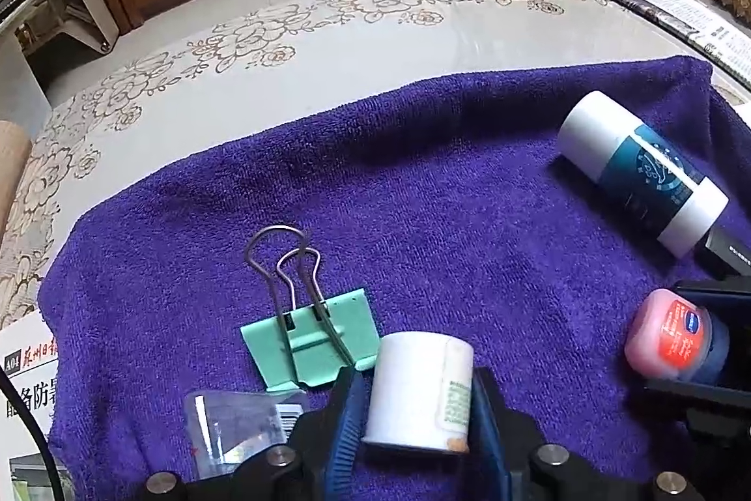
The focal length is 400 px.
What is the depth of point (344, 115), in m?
0.144
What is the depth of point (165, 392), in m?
0.123
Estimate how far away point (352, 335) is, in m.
0.121
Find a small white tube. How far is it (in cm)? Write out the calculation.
Location: (417, 389)
Opposite edges: (372, 387), (470, 397)
Size in pixels = √((470 - 372)² + (397 - 387)²) = 99 px
True size ≈ 2.6 cm
Depth = focal length · true size / size in pixels = 400 · 2.6 / 99 = 10.5 cm
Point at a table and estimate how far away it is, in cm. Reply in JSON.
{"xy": [317, 41], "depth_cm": 23.7}
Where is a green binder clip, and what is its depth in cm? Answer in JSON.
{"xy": [308, 339], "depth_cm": 11.9}
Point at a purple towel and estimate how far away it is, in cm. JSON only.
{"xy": [454, 189], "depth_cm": 16.4}
